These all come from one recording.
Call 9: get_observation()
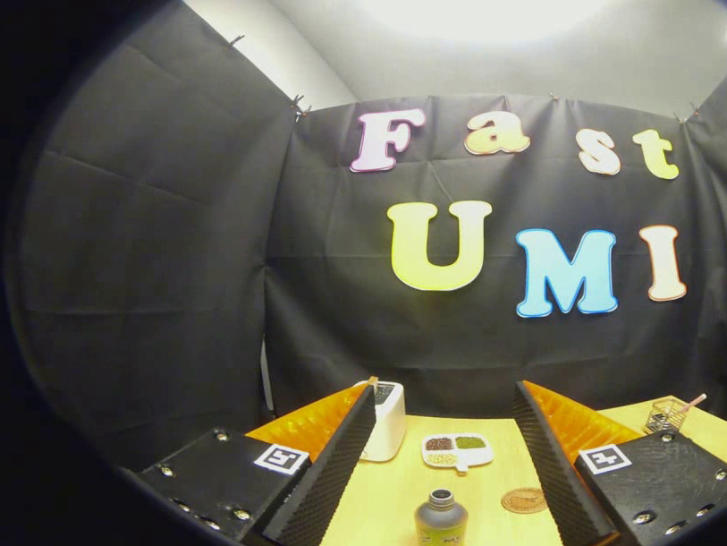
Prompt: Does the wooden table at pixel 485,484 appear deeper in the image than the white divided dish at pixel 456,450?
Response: no

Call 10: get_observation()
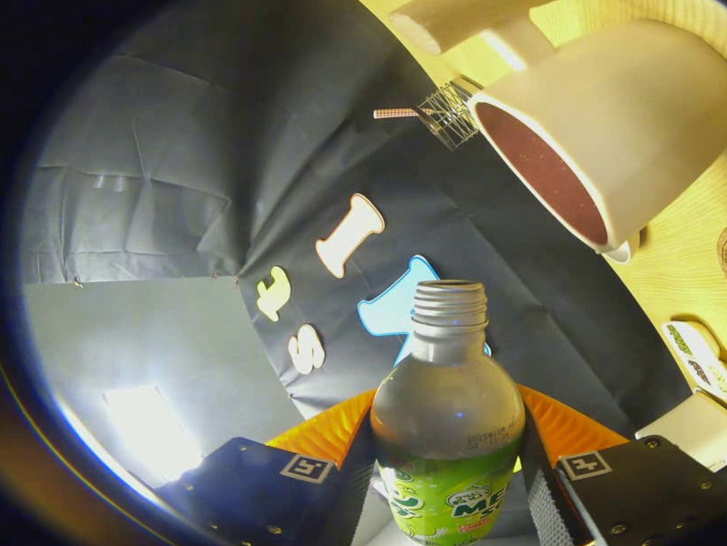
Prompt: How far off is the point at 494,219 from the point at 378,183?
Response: 0.394 m

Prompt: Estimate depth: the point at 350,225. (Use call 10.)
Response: 0.923 m

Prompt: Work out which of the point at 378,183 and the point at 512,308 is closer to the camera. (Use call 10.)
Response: the point at 512,308

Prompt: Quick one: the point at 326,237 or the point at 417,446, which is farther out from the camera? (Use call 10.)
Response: the point at 326,237

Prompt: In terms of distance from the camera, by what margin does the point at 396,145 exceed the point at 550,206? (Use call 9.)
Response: 0.213 m

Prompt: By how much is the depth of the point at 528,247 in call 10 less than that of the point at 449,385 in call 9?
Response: 0.210 m

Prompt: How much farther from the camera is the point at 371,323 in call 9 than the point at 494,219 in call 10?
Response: 0.247 m

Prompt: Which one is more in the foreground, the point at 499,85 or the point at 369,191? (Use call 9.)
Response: the point at 369,191

